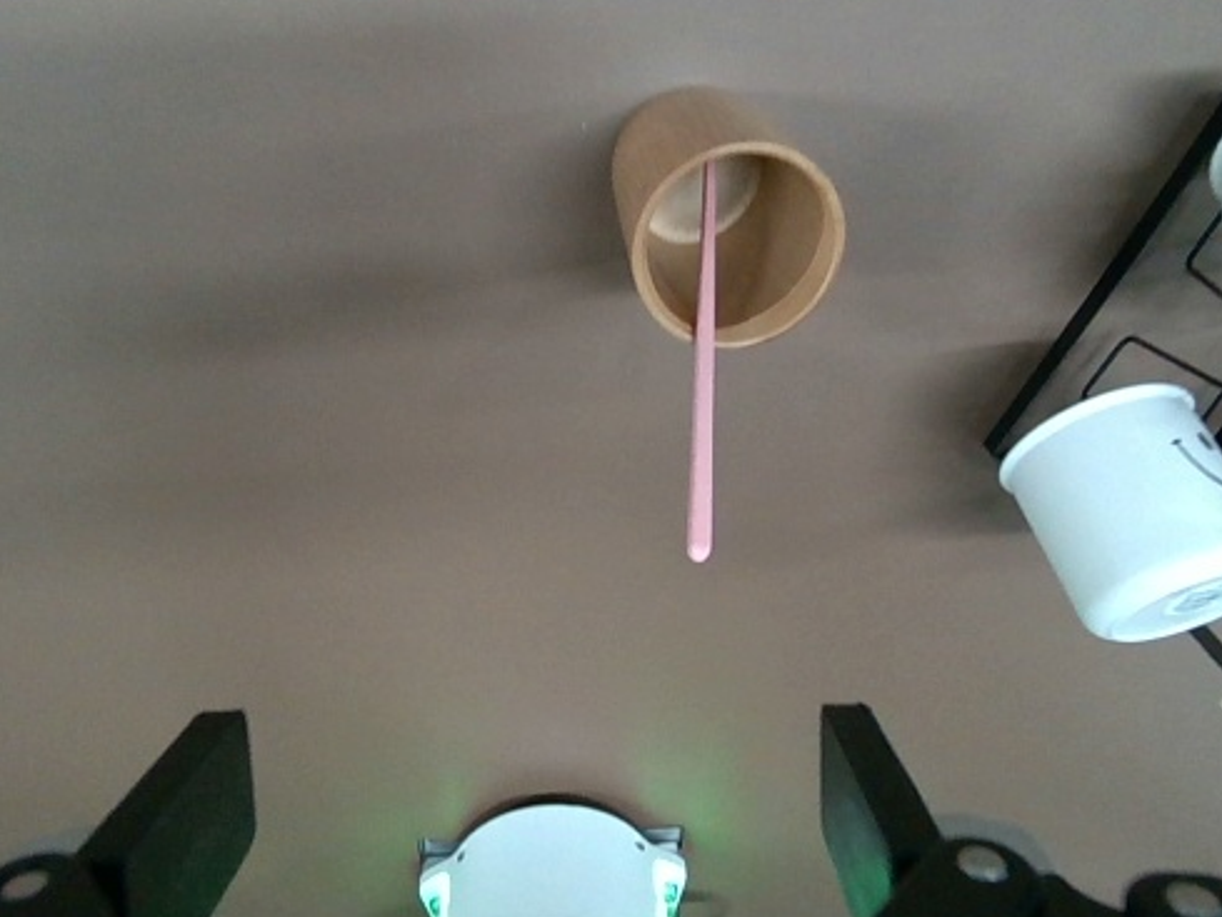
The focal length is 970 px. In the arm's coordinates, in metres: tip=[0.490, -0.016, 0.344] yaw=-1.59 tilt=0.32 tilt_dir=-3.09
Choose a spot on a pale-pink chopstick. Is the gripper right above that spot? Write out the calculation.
Pale-pink chopstick: pixel (700, 513)
Going straight down, the gripper lands at: (554, 189)
Gap right in the image ≈ 0.050 m
Gap up in the image ≈ -0.067 m
Image right, in the arm's axes = (cos(yaw), sin(yaw)) = (cos(-1.59), sin(-1.59)) = (-0.019, -1.000)
Image up, in the arm's axes = (-sin(yaw), cos(yaw)) = (1.000, -0.019)
Move = gap right × image right + gap up × image up = 0.050 × (-0.019, -1.000) + (-0.067) × (1.000, -0.019) = (-0.068, -0.049) m
Goal = tip + move = (0.490, -0.016) + (-0.068, -0.049) = (0.422, -0.065) m
Distance to move = √((-0.068)² + (-0.049)²) = 0.084 m
Lined up (within 0.02 m)? 0.084 ≥ 0.02, so no
